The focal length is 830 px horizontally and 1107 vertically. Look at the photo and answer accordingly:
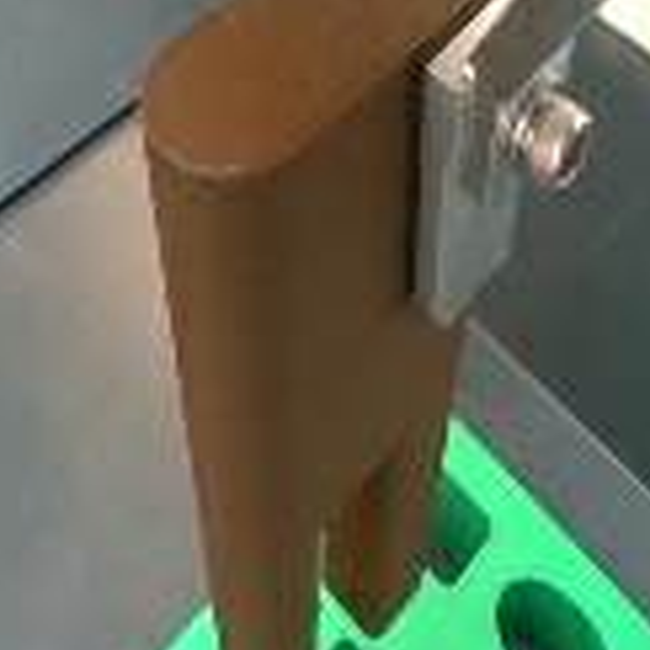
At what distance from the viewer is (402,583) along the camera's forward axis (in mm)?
220

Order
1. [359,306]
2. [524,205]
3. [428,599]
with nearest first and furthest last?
[359,306], [428,599], [524,205]

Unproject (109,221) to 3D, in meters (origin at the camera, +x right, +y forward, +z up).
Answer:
(-0.132, 0.518, 0.047)

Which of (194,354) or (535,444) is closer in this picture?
(194,354)

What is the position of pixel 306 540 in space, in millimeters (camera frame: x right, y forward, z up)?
(-3, 157, -31)

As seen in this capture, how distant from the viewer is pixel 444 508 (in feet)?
1.327

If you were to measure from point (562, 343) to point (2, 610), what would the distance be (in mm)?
308

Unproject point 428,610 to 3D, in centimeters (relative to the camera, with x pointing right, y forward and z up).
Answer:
(4.5, 35.6, -9.3)

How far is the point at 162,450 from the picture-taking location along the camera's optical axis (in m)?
0.445

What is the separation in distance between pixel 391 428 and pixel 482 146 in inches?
2.37

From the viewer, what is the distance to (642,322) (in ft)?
1.378

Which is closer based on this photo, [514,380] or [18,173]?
[514,380]

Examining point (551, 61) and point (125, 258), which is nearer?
point (551, 61)

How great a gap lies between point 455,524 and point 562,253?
0.125 metres

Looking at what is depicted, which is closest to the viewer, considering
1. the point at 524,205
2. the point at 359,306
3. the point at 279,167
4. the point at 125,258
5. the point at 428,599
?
the point at 279,167

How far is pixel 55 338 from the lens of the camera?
0.475 m

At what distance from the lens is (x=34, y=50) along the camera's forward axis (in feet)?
1.724

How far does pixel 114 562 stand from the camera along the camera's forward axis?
16.30 inches

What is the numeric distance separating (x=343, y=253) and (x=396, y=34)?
24 millimetres

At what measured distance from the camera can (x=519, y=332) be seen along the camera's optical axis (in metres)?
0.475

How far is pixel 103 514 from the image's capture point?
426 mm

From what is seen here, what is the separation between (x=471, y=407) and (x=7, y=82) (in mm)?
316

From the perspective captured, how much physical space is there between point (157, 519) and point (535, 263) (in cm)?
22.6
